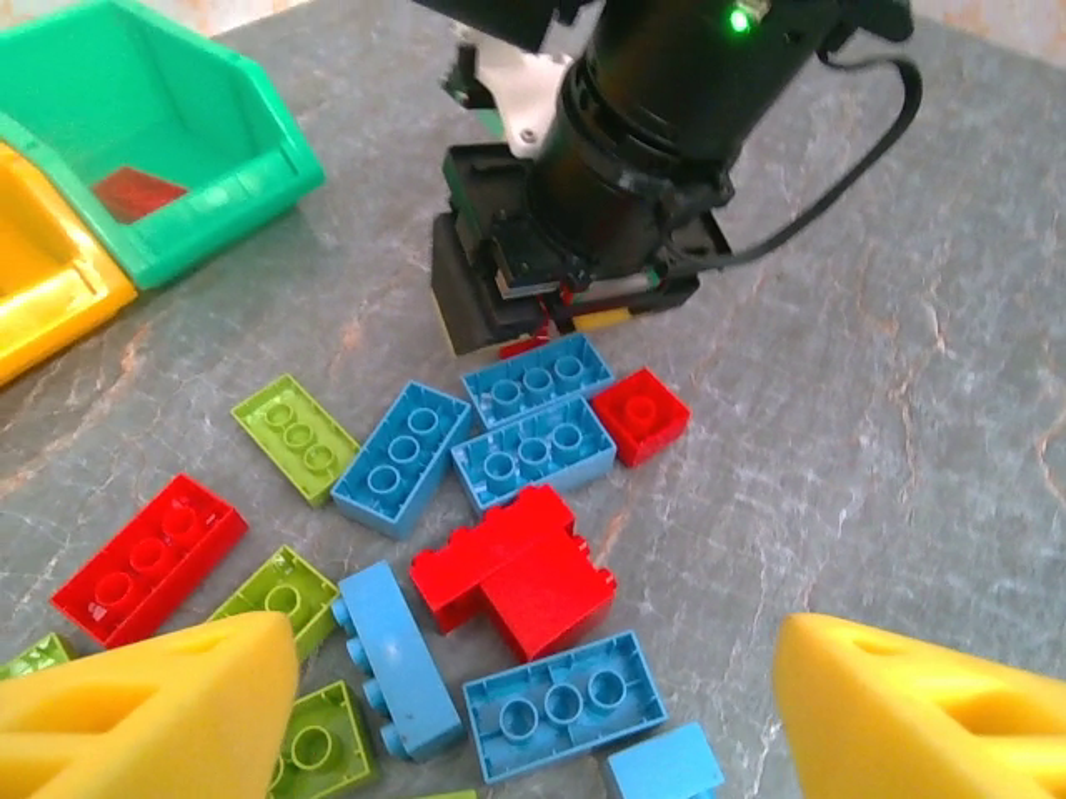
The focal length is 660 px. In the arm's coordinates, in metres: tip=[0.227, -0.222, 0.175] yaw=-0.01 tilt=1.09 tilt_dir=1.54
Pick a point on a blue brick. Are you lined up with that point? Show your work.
Blue brick: pixel (545, 711)
Going straight down, the gripper lands at: (522, 772)
Error right in the picture ~ 0.008 m
Error up in the picture ~ 0.019 m
Picture right, in the arm's axes = (cos(yaw), sin(yaw)) = (cos(-0.01), sin(-0.01)) = (1.000, -0.010)
Picture up, in the arm's axes = (-sin(yaw), cos(yaw)) = (0.010, 1.000)
Move = error right * picture right + error up * picture up = 0.008 * (1.000, -0.010) + 0.019 * (0.010, 1.000) = (0.008, 0.019) m
Goal = tip + move = (0.227, -0.222) + (0.008, 0.019) = (0.235, -0.203) m
Length of the move = sqrt(0.008**2 + 0.019**2) = 0.021 m
Lined up (within 0.02 m)? 0.021 >= 0.02, so no
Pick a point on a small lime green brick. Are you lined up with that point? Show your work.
Small lime green brick: pixel (312, 450)
Going straight down, the gripper lands at: (522, 772)
Error right in the picture ~ -0.094 m
Error up in the picture ~ 0.128 m
Picture right, in the arm's axes = (cos(yaw), sin(yaw)) = (cos(-0.01), sin(-0.01)) = (1.000, -0.010)
Picture up, in the arm's axes = (-sin(yaw), cos(yaw)) = (0.010, 1.000)
Move = error right * picture right + error up * picture up = -0.094 * (1.000, -0.010) + 0.128 * (0.010, 1.000) = (-0.093, 0.129) m
Goal = tip + move = (0.227, -0.222) + (-0.093, 0.129) = (0.134, -0.093) m
Length of the move = sqrt((-0.093)**2 + 0.129**2) = 0.159 m
Lined up (within 0.02 m)? 0.159 >= 0.02, so no
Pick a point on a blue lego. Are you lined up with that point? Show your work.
Blue lego: pixel (393, 475)
Going straight down, the gripper lands at: (522, 772)
Error right in the picture ~ -0.054 m
Error up in the picture ~ 0.110 m
Picture right, in the arm's axes = (cos(yaw), sin(yaw)) = (cos(-0.01), sin(-0.01)) = (1.000, -0.010)
Picture up, in the arm's axes = (-sin(yaw), cos(yaw)) = (0.010, 1.000)
Move = error right * picture right + error up * picture up = -0.054 * (1.000, -0.010) + 0.110 * (0.010, 1.000) = (-0.053, 0.111) m
Goal = tip + move = (0.227, -0.222) + (-0.053, 0.111) = (0.174, -0.111) m
Length of the move = sqrt((-0.053)**2 + 0.111**2) = 0.123 m
Lined up (within 0.02 m)? 0.123 >= 0.02, so no
